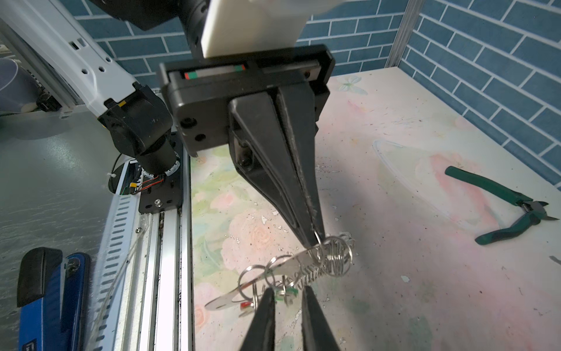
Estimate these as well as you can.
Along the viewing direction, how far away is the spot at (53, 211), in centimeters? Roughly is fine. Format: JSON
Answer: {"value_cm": 35}
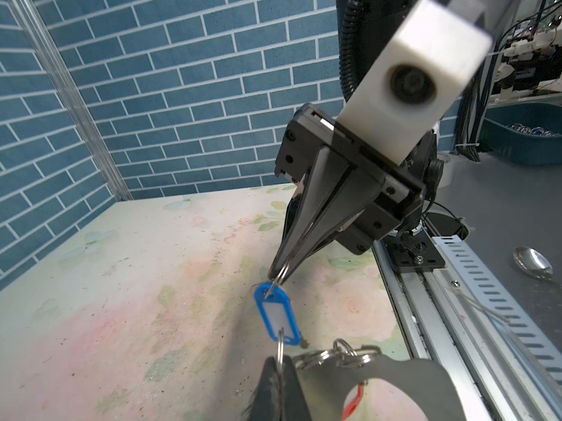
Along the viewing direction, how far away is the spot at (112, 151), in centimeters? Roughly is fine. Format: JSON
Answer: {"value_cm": 74}
